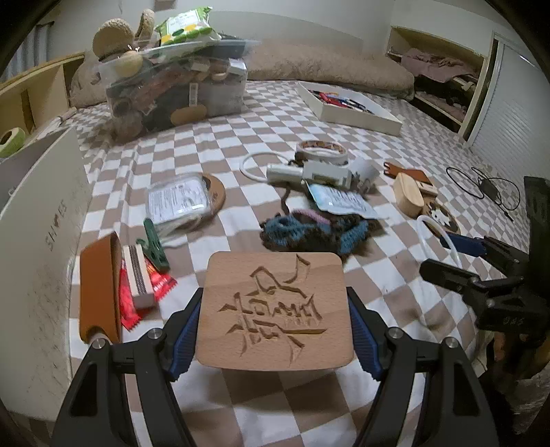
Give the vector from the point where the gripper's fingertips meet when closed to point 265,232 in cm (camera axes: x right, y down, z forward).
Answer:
(-0.7, -3.9, 7.6)

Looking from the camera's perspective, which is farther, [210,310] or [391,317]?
[391,317]

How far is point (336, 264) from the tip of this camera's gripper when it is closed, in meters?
0.04

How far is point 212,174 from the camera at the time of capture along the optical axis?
0.28m

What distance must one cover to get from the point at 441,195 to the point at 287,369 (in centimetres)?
44.4

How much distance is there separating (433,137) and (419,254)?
30.17 inches

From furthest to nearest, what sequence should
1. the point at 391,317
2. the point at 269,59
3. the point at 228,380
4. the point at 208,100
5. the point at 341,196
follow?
1. the point at 269,59
2. the point at 208,100
3. the point at 341,196
4. the point at 391,317
5. the point at 228,380

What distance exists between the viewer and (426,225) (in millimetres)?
256

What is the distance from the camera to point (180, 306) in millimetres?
156

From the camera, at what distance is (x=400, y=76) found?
828 millimetres

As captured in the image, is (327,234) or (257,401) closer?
(257,401)

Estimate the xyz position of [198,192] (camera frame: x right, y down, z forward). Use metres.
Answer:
(-0.084, -0.050, 0.227)

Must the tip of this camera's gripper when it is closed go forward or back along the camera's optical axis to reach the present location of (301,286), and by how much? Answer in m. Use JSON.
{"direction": "back", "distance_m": 0.026}

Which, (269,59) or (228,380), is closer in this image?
(228,380)

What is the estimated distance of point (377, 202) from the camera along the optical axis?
27.4 cm

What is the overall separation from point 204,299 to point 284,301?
4.0 centimetres

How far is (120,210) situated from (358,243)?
28.1 cm

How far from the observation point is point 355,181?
265 millimetres

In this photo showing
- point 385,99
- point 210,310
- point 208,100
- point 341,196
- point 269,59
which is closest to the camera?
point 210,310

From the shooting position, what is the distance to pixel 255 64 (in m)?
0.71

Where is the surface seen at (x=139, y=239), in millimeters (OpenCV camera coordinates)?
(-132, 3, 178)

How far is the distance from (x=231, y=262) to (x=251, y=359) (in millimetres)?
52

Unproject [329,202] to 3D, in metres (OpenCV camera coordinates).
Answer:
(0.060, -0.036, 0.216)

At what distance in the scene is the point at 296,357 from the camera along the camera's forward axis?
0.08m

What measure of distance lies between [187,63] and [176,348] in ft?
1.58

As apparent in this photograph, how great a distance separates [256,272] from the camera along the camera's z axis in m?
0.11

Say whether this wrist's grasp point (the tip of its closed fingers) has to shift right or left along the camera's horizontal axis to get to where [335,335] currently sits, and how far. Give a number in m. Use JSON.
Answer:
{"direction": "right", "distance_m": 0.029}
